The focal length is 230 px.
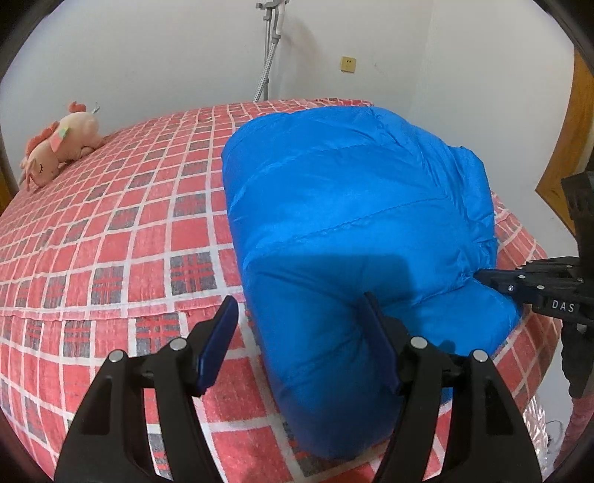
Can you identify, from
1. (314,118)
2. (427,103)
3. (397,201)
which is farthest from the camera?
(427,103)

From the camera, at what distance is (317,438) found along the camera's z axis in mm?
70

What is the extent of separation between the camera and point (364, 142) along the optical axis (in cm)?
17.3

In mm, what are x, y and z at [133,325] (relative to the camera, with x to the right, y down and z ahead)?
(-132, 65, 139)

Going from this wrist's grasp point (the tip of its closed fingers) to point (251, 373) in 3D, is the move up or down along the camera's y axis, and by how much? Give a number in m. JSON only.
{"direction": "down", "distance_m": 0.052}

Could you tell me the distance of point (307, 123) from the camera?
0.631 ft

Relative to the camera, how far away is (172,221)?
225 millimetres

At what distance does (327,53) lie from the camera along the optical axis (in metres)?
0.877

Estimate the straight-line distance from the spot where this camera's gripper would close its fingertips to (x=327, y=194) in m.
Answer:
0.068

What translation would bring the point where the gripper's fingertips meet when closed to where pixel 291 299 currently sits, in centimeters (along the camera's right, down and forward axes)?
(-0.3, -0.8, -2.2)

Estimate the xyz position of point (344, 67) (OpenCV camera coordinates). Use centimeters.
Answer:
(25.3, -96.5, 95.3)

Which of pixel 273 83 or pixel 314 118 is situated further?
pixel 273 83

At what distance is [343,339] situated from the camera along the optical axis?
0.097 m

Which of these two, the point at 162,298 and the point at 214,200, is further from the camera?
the point at 214,200

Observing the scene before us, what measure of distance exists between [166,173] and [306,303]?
1.046 feet

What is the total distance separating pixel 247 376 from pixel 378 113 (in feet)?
0.845

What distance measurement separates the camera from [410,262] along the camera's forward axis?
12.0cm

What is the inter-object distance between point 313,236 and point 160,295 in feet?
0.454

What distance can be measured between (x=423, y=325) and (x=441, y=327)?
0.012 meters

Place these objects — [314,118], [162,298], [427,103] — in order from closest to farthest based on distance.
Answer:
[162,298] → [314,118] → [427,103]

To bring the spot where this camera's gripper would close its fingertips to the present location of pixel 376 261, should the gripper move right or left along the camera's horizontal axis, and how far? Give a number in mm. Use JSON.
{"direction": "right", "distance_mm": 43}

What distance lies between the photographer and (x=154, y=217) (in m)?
0.229

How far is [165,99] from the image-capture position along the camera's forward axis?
0.806 meters

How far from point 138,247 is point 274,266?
0.566 ft

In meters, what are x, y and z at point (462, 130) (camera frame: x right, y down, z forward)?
(0.908, -0.632, 0.905)

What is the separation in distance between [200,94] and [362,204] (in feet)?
3.727

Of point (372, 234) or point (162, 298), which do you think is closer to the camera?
point (372, 234)
